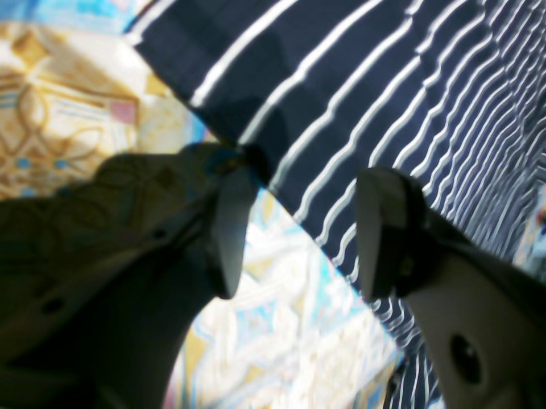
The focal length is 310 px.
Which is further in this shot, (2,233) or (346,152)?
(346,152)

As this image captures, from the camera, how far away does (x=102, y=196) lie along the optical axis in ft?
0.38

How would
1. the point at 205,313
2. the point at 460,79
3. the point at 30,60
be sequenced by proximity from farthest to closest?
the point at 460,79, the point at 205,313, the point at 30,60

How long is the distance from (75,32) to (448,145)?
0.943ft

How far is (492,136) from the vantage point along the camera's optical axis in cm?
34.5

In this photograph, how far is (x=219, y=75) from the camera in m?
0.13

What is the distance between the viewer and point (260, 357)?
18.6 cm

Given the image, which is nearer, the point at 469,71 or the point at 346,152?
the point at 346,152

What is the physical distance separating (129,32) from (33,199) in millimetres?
61

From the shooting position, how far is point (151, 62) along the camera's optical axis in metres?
0.11

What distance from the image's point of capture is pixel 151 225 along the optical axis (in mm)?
126

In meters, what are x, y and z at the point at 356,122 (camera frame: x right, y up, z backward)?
(0.053, 0.052, -0.190)

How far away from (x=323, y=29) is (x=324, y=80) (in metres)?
0.03

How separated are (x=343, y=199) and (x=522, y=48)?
0.34 meters

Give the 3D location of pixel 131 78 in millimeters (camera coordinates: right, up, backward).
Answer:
(-47, 43, -112)

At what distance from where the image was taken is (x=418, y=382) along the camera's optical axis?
35.1cm

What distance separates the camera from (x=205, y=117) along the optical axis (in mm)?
130

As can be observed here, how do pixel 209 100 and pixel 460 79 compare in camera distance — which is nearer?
pixel 209 100

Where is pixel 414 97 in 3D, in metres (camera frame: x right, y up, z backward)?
(0.107, 0.081, -0.222)

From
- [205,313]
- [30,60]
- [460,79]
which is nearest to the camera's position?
[30,60]

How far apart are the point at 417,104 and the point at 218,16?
0.17 metres

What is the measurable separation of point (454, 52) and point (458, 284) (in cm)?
25.2

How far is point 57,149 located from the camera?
0.10 metres
